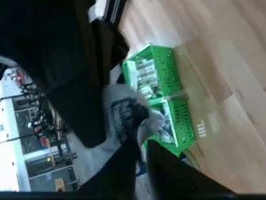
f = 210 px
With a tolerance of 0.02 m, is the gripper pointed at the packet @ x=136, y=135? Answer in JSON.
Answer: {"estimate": true}
